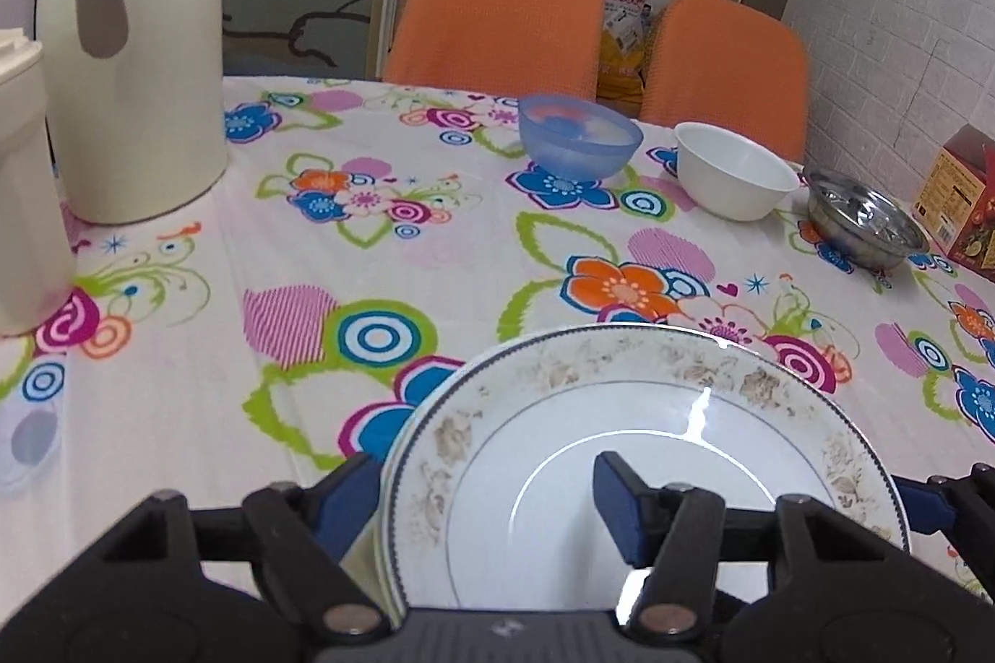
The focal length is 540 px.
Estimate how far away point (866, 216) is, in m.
0.455
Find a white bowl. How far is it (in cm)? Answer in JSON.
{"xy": [734, 178], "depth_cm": 37.6}
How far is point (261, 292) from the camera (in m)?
0.261
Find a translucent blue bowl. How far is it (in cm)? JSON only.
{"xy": [582, 156], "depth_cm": 37.7}
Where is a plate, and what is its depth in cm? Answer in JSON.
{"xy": [489, 521], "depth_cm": 16.2}
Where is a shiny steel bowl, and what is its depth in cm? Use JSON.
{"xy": [834, 211], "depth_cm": 39.5}
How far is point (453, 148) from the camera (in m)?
0.419
